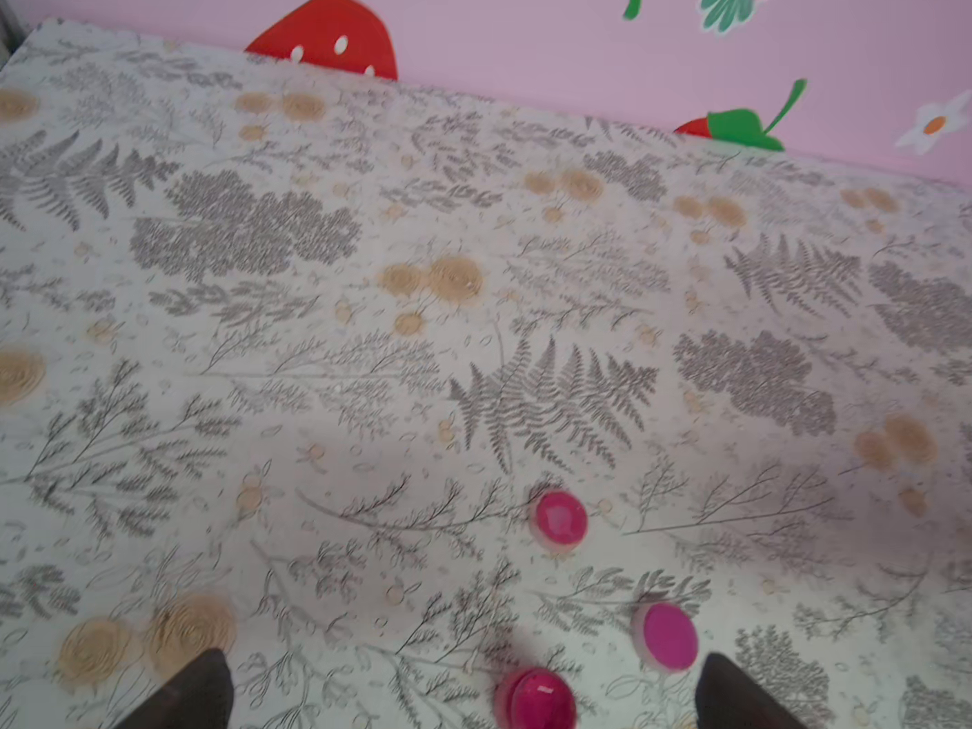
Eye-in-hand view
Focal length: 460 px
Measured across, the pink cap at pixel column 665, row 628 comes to 33 millimetres.
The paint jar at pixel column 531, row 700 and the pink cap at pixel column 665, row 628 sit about 85 millimetres from each other.
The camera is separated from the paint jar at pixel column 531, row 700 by 203 millimetres.
